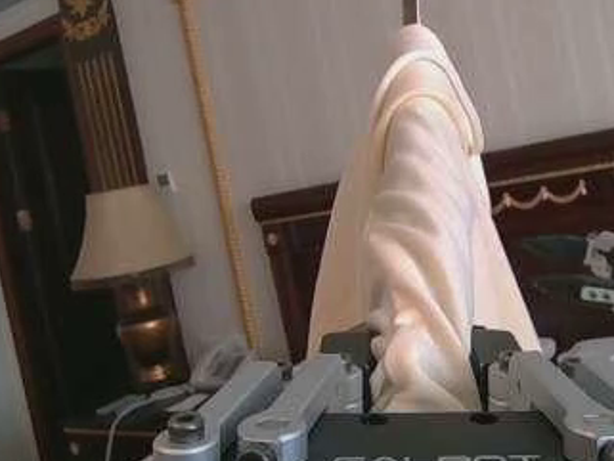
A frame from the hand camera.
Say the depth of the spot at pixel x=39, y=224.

Approx. 3.82 metres.

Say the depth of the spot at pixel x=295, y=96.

Approx. 2.53 metres.

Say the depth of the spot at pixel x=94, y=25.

Approx. 3.04 metres.

